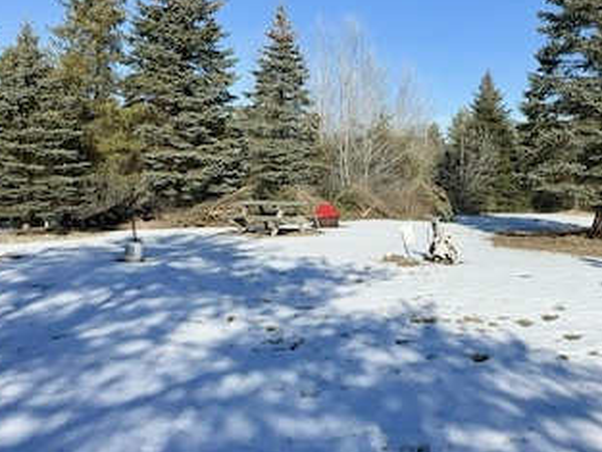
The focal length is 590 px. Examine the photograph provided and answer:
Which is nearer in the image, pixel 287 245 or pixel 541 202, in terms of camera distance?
pixel 287 245

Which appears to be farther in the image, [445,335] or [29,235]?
[29,235]

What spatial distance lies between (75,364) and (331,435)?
2.78 metres

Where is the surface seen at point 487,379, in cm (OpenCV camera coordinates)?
(159, 130, 491)

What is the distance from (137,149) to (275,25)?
370 inches

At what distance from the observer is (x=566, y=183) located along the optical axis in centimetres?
1445

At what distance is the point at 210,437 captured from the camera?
4127 mm

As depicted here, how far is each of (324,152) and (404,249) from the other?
2006 centimetres

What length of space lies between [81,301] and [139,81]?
1671 centimetres

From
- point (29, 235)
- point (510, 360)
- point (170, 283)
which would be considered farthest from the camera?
point (29, 235)

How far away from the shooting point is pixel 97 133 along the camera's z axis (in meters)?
24.7

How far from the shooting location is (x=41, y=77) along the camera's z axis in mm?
20553

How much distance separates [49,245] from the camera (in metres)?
15.9

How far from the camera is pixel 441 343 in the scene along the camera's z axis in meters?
6.00

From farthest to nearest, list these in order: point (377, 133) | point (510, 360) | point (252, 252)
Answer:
1. point (377, 133)
2. point (252, 252)
3. point (510, 360)

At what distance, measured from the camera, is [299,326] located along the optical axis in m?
6.95

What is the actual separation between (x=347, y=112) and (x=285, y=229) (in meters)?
16.4

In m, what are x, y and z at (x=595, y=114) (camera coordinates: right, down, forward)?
(7.69, -2.90, 14.25)

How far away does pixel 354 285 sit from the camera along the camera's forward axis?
9.36 m

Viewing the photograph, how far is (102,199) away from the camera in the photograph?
22753mm

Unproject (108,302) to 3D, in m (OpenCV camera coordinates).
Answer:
(-2.50, 1.00, 8.36)

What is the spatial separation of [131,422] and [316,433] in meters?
1.32

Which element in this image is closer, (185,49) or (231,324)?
(231,324)
